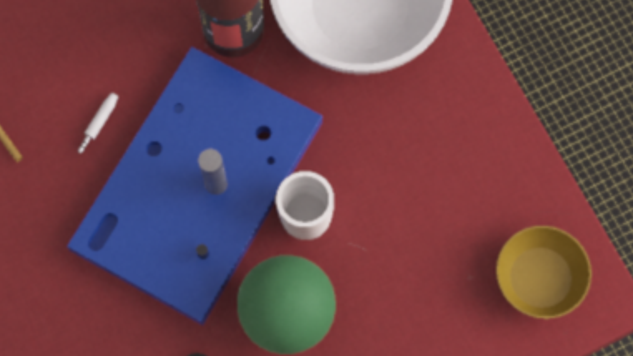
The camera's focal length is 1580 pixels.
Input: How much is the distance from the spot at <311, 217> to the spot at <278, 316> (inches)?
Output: 4.1 inches
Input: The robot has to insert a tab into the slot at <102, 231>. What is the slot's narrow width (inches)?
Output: 0.5 inches
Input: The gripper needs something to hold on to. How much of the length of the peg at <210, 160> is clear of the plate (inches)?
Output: 2.3 inches
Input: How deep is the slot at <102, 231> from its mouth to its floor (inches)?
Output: 0.3 inches
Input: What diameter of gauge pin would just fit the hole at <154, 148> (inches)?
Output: 0.5 inches
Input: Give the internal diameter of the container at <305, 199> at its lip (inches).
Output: 1.3 inches
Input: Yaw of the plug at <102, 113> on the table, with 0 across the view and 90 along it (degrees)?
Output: 61 degrees
